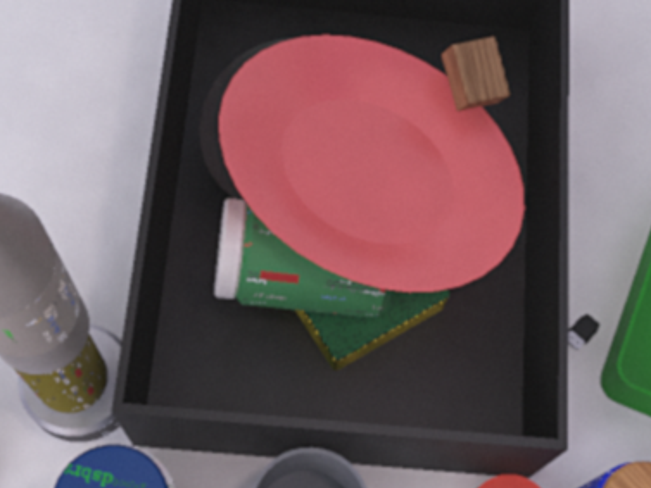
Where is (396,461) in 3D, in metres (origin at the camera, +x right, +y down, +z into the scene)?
(0.052, 0.160, 0.803)

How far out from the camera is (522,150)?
92.7 cm

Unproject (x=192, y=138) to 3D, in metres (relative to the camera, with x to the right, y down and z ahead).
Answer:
(-0.110, -0.087, 0.918)

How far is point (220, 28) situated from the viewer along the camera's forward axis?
95.7 centimetres

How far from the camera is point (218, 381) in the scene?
84.5 centimetres

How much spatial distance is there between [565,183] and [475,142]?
0.274 ft

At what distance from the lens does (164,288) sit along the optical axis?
0.870 metres

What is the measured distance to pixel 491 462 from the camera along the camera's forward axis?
2.564 ft

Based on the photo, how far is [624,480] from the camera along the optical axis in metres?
0.707

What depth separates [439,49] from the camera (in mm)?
959

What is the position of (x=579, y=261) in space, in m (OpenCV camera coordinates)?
(0.208, 0.014, 0.897)

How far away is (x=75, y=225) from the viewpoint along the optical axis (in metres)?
0.889

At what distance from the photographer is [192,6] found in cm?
90.3
